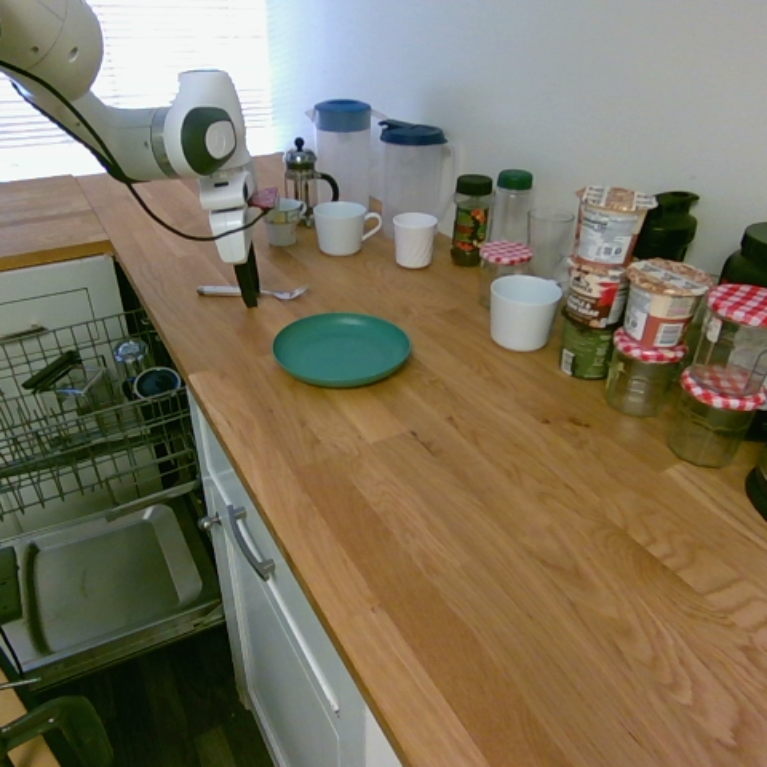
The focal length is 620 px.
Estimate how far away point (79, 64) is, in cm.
60.3
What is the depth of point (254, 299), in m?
1.00
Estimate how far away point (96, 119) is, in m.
0.78
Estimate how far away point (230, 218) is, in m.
0.88
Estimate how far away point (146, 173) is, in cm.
83.4
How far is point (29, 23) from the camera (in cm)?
54.7
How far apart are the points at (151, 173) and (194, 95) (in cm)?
11.7
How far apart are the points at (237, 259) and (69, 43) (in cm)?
36.5
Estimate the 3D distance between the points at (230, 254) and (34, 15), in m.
0.39
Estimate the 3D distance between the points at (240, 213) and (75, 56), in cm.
31.5
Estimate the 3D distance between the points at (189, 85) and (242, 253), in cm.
22.8
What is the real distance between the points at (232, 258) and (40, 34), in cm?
38.3
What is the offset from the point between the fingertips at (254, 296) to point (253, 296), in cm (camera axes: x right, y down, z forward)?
0.6, 0.8, -5.3
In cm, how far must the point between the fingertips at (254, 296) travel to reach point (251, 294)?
5.6
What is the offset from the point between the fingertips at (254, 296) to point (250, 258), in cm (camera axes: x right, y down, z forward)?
-0.9, -6.6, 0.4
